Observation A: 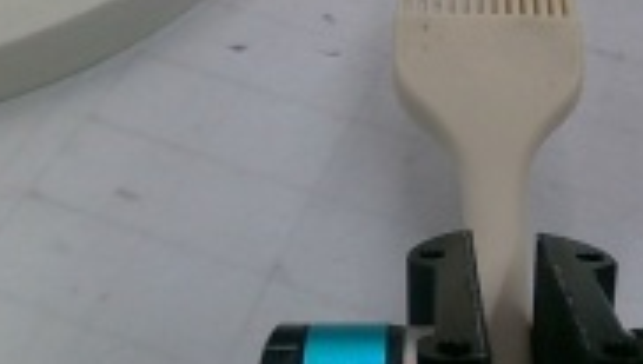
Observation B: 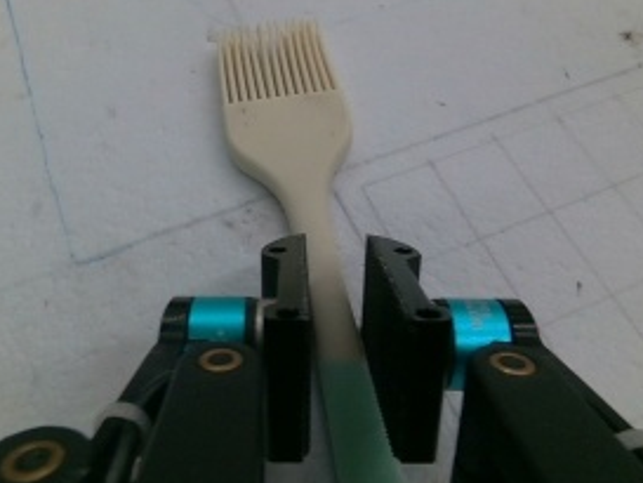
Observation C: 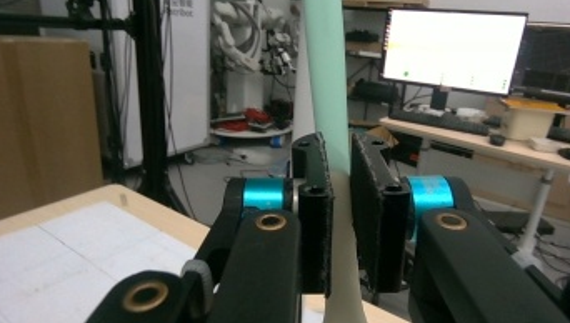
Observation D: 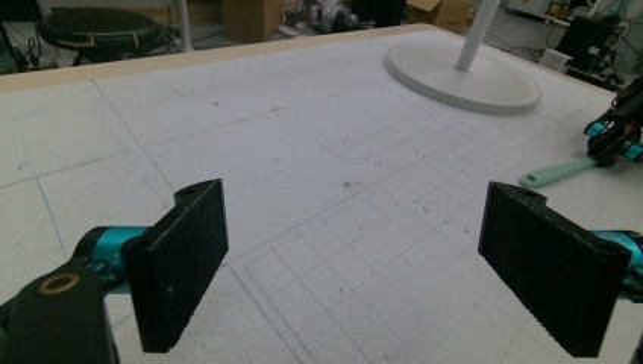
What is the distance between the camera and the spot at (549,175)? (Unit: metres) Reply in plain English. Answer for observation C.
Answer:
The distance from the camera to the spot at (549,175) is 1.578 m.
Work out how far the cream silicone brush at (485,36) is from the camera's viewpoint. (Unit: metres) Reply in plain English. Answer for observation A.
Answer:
The cream silicone brush at (485,36) has a depth from the camera of 0.127 m.
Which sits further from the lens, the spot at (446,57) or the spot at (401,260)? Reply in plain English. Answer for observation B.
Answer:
Of the spot at (401,260) and the spot at (446,57), the more distant from the viewpoint is the spot at (446,57).
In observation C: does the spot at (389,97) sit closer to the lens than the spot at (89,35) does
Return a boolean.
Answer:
False
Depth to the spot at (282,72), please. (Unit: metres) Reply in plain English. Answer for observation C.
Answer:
The camera is separated from the spot at (282,72) by 3.387 m.
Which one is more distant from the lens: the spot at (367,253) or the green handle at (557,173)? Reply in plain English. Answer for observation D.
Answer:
Between the spot at (367,253) and the green handle at (557,173), the one lying at greater depth is the green handle at (557,173).
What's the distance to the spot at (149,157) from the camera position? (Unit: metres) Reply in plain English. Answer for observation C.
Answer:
The depth of the spot at (149,157) is 1.542 m.
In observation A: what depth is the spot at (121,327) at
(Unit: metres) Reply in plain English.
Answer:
As far as I can tell, the spot at (121,327) is 0.131 m from the camera.
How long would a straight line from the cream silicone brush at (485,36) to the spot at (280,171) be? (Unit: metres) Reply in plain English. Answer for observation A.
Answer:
The straight-line distance between the cream silicone brush at (485,36) and the spot at (280,171) is 0.047 m.
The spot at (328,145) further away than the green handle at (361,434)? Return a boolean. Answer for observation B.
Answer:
True
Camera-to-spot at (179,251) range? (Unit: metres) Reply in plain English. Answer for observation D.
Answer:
Looking through the camera, the spot at (179,251) is about 0.075 m away.
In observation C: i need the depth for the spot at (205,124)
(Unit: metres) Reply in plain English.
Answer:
The distance between the lens and the spot at (205,124) is 2.968 m.
